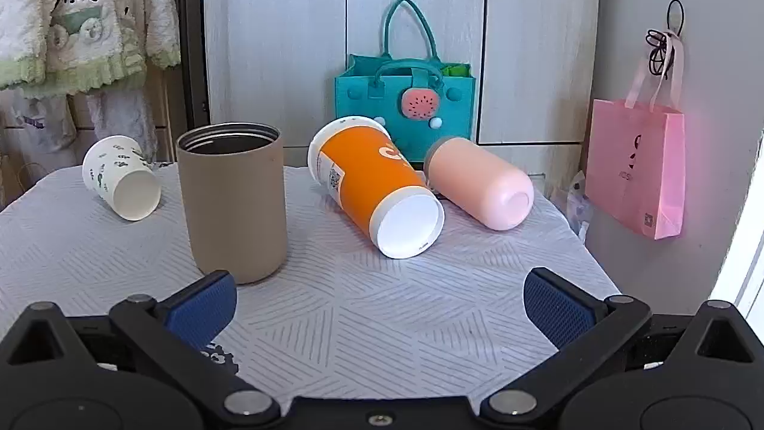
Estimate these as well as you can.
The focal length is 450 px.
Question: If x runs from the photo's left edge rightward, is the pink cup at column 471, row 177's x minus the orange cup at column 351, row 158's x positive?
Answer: Yes

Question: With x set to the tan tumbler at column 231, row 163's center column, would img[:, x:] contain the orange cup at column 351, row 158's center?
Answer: Yes

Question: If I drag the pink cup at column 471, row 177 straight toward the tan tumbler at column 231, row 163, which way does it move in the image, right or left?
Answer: Left

